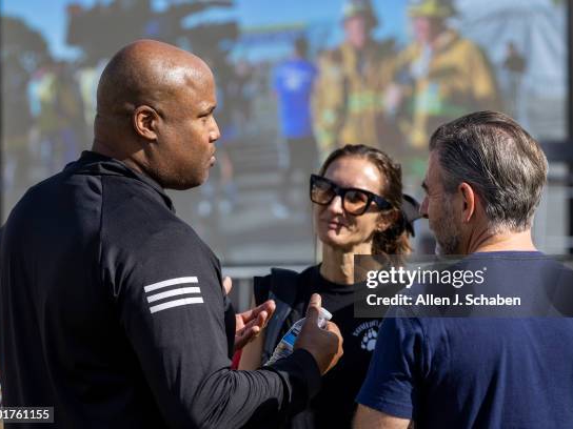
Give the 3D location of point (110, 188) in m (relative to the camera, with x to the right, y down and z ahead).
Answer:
(-0.38, -0.06, 1.78)

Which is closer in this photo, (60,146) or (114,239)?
(114,239)

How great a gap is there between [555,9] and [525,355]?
281 inches

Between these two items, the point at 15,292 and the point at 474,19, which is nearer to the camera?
the point at 15,292

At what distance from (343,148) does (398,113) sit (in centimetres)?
514

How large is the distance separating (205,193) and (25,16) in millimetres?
2592

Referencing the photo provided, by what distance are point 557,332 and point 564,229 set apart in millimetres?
6633

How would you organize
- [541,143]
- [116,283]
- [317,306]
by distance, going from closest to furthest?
[116,283] → [317,306] → [541,143]

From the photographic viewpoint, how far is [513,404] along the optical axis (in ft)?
5.53

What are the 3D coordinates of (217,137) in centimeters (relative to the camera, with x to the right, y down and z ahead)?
(-17, -19, 201)

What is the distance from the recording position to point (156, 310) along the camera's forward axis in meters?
1.64

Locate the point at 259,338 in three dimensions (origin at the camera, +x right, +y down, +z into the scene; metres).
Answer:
(-0.09, 0.40, 2.62)

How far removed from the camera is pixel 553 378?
67.0 inches

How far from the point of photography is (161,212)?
176 cm

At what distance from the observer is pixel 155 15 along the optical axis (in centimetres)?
827

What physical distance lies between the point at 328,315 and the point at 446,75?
6.40 meters

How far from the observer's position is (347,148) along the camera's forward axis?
3.04 m

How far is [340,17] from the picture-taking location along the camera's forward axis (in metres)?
8.04

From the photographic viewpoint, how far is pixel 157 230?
1.71 metres

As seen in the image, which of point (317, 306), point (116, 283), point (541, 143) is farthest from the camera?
point (541, 143)

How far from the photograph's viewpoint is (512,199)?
70.7 inches

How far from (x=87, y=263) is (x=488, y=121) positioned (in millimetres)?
939

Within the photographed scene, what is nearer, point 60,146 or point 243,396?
point 243,396
